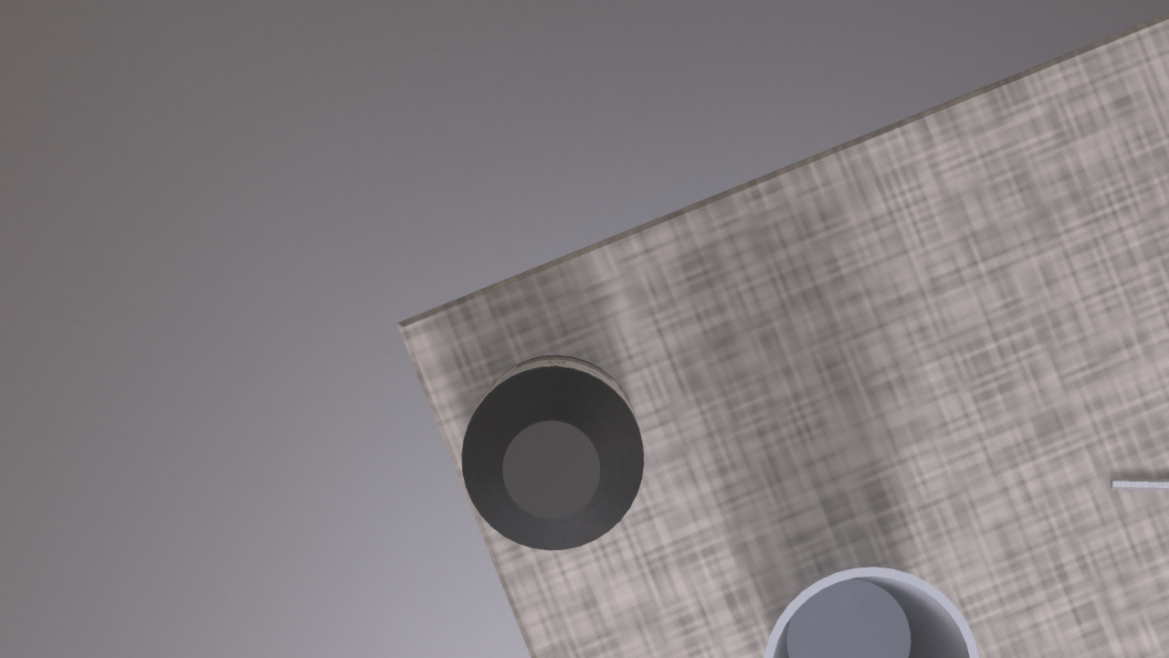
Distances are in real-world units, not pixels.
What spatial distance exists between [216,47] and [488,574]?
315 millimetres

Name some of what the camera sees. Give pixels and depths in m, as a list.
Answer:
- bottle (553, 453): 1.188 m

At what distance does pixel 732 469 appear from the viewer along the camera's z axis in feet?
4.465

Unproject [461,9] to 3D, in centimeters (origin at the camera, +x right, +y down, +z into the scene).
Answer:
(-6.5, -17.0, 206.1)

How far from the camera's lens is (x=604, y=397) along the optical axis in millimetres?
1233

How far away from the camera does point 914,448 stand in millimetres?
1361

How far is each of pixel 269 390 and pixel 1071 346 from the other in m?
0.784

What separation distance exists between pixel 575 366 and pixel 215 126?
0.823m

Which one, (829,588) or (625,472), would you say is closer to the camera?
(625,472)

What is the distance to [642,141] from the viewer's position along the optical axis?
2.062 m

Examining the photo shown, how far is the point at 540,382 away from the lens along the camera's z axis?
1231 mm

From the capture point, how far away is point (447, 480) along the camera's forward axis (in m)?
2.067

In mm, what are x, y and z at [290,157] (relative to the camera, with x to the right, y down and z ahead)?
(-156, -91, 2063)

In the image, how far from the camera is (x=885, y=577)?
1251 mm

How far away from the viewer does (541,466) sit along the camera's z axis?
3.897ft

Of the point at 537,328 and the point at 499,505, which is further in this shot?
the point at 537,328

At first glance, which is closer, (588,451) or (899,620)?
(588,451)

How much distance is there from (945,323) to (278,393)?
76.4 cm
